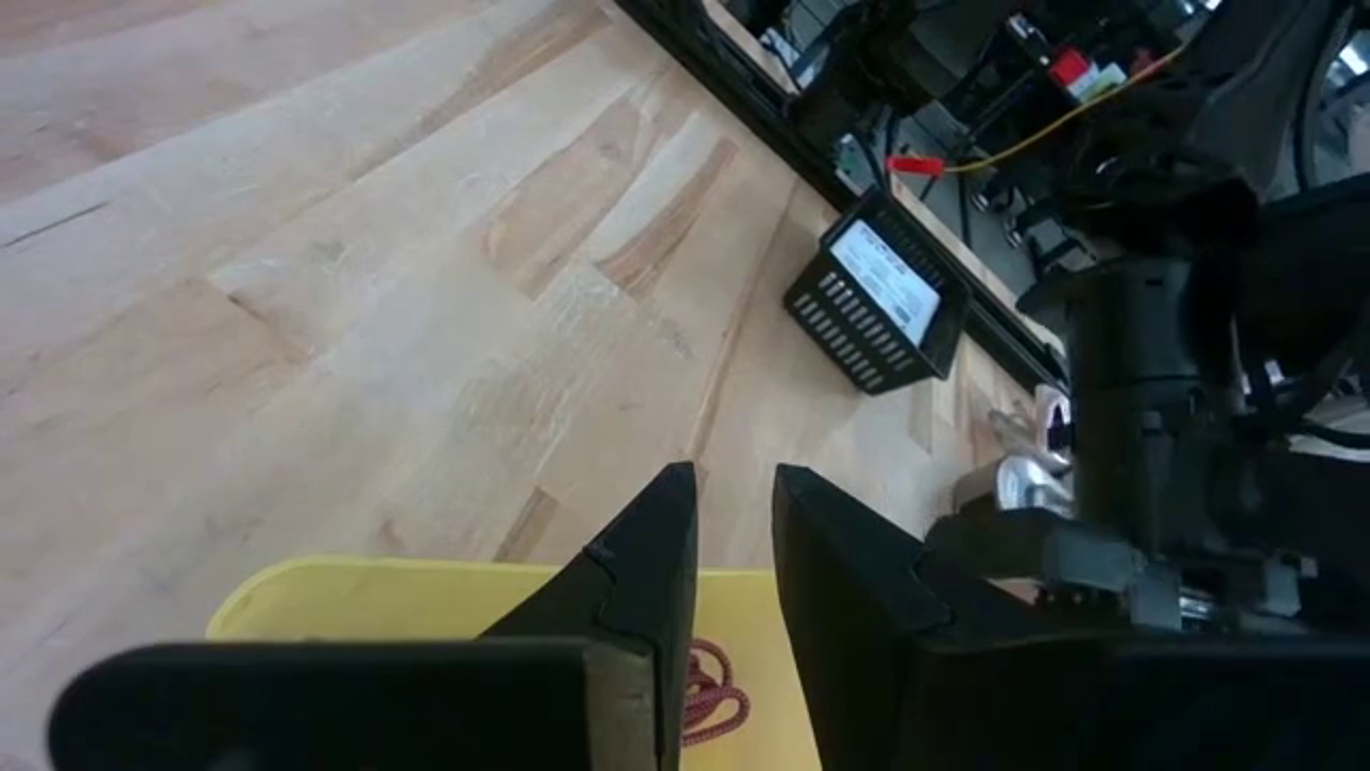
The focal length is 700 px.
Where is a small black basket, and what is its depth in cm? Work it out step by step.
Position in the image: (848, 298)
Edges: (822, 237), (949, 364)
Span in the image = √((949 - 822)² + (364 - 237)²) = 180 px
Real span ≈ 11.3 cm
Depth = focal length · real span / span in the image = 700 · 11.3 / 180 = 43.9 cm
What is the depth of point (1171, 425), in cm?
23.9
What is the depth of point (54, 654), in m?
0.161
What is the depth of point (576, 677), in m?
0.034
